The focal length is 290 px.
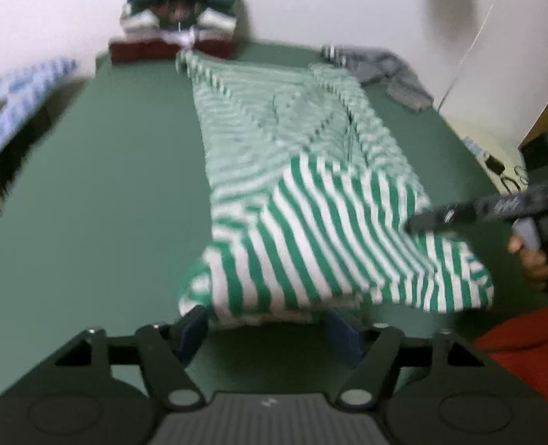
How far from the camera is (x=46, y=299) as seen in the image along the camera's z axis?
0.645ft

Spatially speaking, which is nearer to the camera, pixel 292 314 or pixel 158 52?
pixel 292 314

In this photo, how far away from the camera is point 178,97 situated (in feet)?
1.379

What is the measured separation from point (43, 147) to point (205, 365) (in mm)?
370

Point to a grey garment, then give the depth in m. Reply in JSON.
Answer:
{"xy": [381, 65], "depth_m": 0.623}

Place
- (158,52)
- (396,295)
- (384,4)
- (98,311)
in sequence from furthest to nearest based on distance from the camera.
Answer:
(384,4)
(158,52)
(396,295)
(98,311)

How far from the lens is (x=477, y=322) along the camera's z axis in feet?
0.874

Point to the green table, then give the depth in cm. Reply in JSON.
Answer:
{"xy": [105, 215], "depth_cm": 26.3}

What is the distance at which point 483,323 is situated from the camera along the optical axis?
0.875ft

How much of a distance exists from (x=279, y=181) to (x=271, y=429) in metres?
0.272

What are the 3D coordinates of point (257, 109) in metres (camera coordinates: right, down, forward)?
(-0.025, -0.168, 0.413)

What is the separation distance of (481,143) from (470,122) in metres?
0.144

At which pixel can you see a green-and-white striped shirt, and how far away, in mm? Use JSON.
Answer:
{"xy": [302, 223], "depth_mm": 273}

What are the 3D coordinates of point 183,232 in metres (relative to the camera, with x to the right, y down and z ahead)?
(-0.086, 0.009, 0.269)

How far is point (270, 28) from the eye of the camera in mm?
664

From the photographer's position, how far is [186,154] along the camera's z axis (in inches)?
13.25

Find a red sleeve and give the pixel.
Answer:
(531, 353)

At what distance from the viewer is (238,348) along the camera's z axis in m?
0.214

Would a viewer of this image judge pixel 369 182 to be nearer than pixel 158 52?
Yes

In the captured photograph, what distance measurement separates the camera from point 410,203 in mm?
306
